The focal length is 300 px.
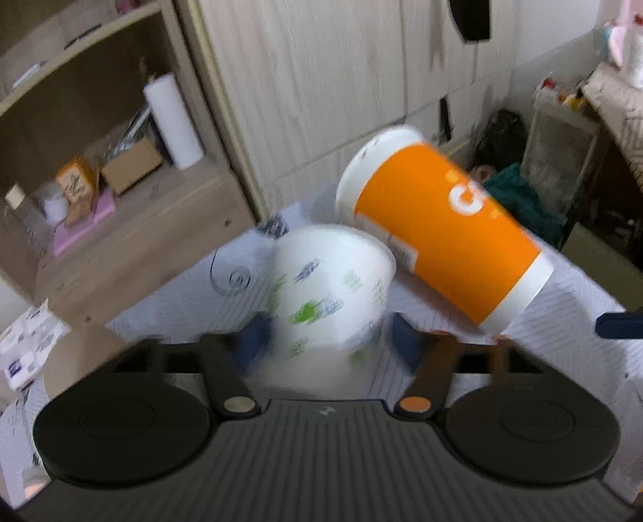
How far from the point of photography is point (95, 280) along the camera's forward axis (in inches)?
16.26

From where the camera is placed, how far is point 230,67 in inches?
13.95

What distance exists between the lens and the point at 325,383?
12.4 cm

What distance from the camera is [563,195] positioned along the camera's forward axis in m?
0.71

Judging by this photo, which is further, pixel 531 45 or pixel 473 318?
pixel 531 45

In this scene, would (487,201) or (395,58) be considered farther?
(395,58)

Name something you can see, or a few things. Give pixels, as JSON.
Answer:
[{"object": "tissue pack", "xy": [28, 345]}]

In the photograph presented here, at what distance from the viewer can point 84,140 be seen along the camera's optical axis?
1.635 ft

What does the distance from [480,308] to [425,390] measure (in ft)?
0.34

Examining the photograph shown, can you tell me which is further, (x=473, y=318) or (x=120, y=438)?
(x=473, y=318)

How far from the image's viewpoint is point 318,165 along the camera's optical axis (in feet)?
1.87

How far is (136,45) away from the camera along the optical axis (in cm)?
44.7

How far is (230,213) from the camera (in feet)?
1.75

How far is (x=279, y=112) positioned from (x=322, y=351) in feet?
1.40

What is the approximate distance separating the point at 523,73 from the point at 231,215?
1.23 metres

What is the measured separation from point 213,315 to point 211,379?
0.15 metres

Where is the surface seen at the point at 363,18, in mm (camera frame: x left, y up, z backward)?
(-69, 414, -416)

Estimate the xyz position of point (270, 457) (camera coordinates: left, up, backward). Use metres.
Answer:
(0.010, -0.038, -0.045)
